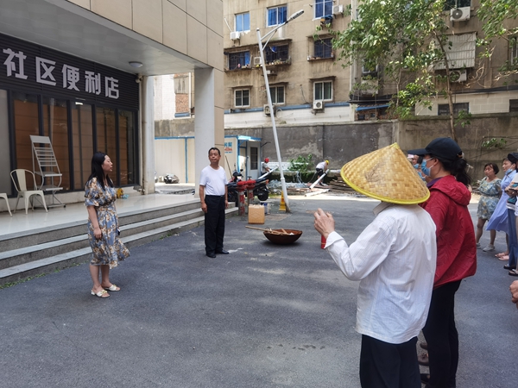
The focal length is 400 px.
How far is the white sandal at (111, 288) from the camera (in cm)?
481.8
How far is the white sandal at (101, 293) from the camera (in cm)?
462.8
